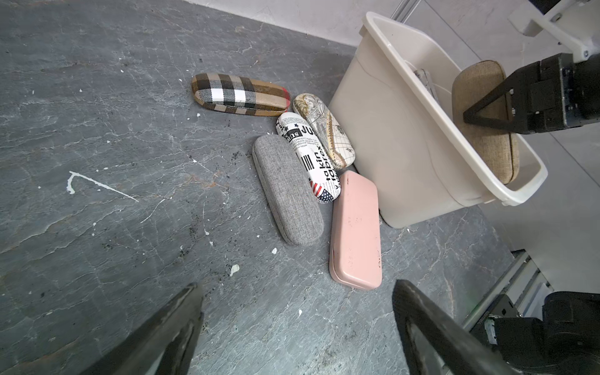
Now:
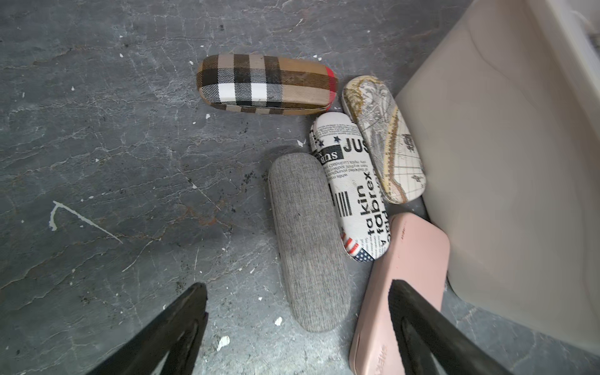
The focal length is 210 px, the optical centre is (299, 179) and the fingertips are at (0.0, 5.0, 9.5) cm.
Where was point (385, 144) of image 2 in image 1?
[326, 130]
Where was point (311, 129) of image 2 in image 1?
[277, 122]
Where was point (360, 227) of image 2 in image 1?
[321, 176]
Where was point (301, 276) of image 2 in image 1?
[288, 205]
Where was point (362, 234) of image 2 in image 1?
[323, 180]
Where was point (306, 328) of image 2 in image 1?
[297, 242]
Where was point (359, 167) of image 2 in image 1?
[313, 142]
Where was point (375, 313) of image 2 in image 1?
[341, 231]
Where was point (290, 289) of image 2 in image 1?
[281, 217]
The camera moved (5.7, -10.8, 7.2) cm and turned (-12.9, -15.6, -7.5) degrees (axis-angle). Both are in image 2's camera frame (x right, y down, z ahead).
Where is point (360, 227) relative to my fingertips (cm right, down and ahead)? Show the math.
Match in image 1: (321, 176)
Lens distortion: small
Without the rotation = (321, 176) rotated by (12.9, 15.6, 7.5) degrees = (387, 133)
Shift in y = 133 - 227 = -94 px
Pixels from centre = 133 - 179 = -46 px
Depth = (focal length × move down - pixels from centre × move ahead) / shift = (210 × (-10.8) - (-46) × 7.2) / (-94) = (-2268 - (-331.2)) / (-94) = -1936.8 / (-94) = 20.6 cm
Right of the camera ≈ 6.0 cm
Down from the camera ≈ 4.4 cm
From the fingertips = (right, down, depth) - fingertips = (6.0, 4.4, 20.6) - (0.0, 5.0, 9.5) = (6.0, -0.6, 11.1) cm
Between the fingers? no
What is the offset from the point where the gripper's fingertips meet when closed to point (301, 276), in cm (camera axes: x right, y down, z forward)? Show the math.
Match in image 1: (288, 205)
Lens distortion: small
Without the rotation = (288, 205) rotated by (12.9, 15.6, 7.5) degrees = (346, 160)
Shift in y = 160 - 276 = -116 px
Pixels from centre = 160 - 179 = -19 px
Depth = (focal length × move down - pixels from centre × move ahead) / shift = (210 × (-10.8) - (-19) × 7.2) / (-116) = (-2268 - (-136.8)) / (-116) = -2131.2 / (-116) = 18.4 cm
Right of the camera ≈ 0.2 cm
Down from the camera ≈ 8.0 cm
From the fingertips = (right, down, depth) - fingertips = (0.2, 8.0, 18.4) - (0.0, 5.0, 9.5) = (0.2, 3.0, 8.9) cm
Between the fingers? no
